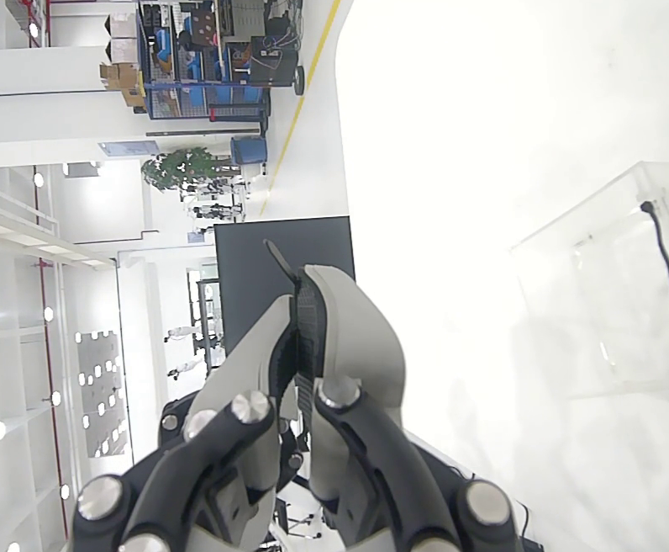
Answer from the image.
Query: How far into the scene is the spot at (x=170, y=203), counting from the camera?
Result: ~6460 mm
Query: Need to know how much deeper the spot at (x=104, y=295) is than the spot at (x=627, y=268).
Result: ~5854 mm
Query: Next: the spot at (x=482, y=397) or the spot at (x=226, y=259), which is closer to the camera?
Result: the spot at (x=482, y=397)
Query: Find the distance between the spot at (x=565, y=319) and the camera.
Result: ~278 mm
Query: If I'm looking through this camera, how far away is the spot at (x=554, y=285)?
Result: ~286 mm
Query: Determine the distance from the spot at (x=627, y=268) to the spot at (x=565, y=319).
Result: ~55 mm
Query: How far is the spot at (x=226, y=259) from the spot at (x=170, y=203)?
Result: ~5395 mm
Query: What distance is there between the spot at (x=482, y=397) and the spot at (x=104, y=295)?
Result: ~6868 mm
